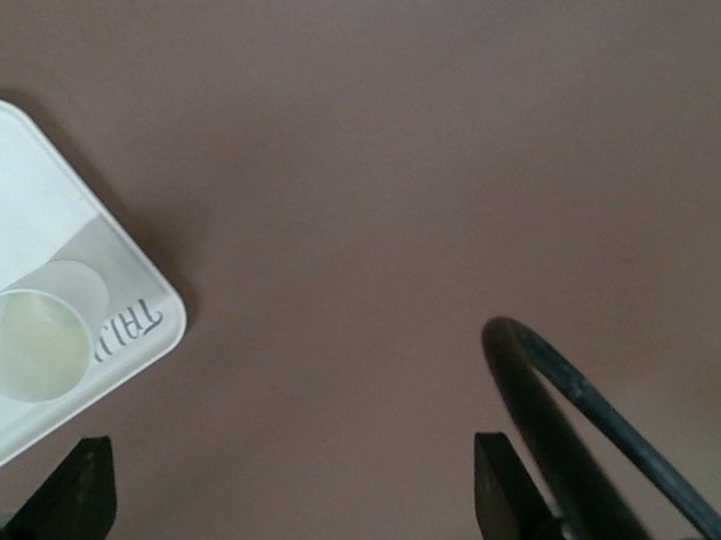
The side-to-side move that centers the gripper on the cup at (29, 339) is 198 mm left.
Depth-wise, along the approach, the cup at (29, 339) lies in front of the fingers by 258 mm.
